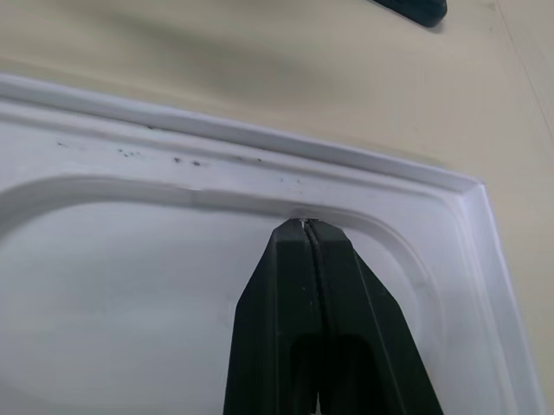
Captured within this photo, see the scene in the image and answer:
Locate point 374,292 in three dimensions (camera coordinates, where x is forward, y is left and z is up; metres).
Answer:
(0.066, -0.020, -0.017)

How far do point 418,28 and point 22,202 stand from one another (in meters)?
0.204

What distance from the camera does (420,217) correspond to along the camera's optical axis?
118 mm

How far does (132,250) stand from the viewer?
0.087 meters

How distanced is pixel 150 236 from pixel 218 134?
35mm

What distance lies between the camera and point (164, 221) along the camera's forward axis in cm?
9.2

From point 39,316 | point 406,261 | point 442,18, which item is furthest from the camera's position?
point 442,18

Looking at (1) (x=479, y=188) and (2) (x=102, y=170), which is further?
(1) (x=479, y=188)

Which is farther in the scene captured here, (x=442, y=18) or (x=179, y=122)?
(x=442, y=18)

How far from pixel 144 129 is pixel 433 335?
0.343 ft

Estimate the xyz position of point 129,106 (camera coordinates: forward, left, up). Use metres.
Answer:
(0.092, 0.039, 0.027)

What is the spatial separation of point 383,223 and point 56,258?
92 mm

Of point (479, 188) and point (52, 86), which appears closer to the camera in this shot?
point (52, 86)

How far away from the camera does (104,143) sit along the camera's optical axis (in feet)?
0.299

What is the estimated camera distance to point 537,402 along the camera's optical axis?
10.2 cm

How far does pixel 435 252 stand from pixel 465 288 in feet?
0.050

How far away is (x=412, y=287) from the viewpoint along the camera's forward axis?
0.108 meters

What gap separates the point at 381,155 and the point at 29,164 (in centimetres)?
10.1

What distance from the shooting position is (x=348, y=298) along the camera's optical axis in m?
0.062

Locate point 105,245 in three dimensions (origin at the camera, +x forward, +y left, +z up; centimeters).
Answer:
(8.6, 4.2, -1.0)

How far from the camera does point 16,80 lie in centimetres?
8.6

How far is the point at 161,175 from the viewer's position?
0.301 ft

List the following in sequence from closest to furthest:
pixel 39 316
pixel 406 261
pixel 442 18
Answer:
pixel 39 316, pixel 406 261, pixel 442 18
